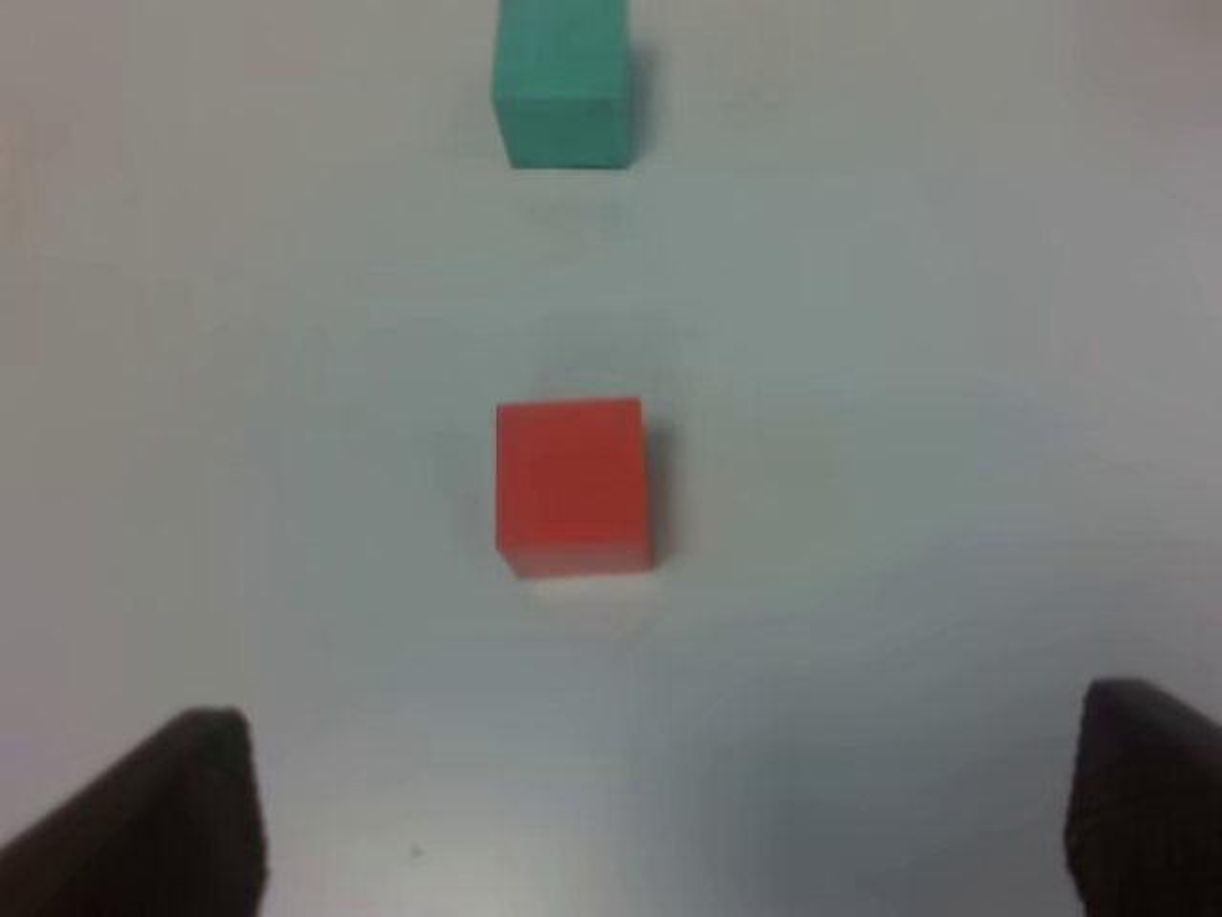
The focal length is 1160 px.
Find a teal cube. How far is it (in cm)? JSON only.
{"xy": [564, 81], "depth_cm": 35.9}
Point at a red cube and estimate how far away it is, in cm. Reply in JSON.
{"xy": [569, 484], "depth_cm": 30.1}
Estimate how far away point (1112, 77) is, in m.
0.387
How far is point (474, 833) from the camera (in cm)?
31.4
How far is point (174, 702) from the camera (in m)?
0.333
